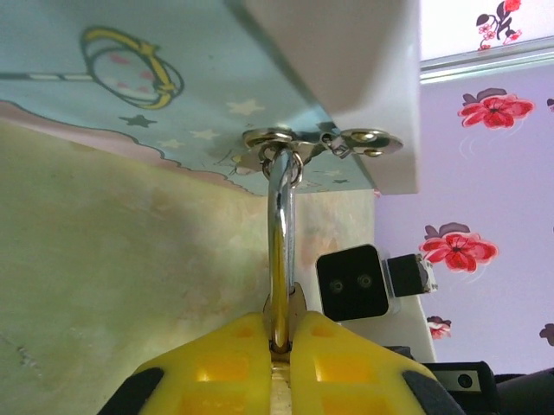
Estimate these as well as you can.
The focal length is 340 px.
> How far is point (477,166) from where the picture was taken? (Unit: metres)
about 0.618 m
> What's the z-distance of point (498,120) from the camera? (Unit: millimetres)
about 627 mm
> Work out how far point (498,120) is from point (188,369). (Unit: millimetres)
about 733 mm
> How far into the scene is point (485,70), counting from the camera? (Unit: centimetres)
about 65.2 cm
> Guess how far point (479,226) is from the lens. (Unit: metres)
about 0.589 m
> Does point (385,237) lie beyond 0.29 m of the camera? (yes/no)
yes
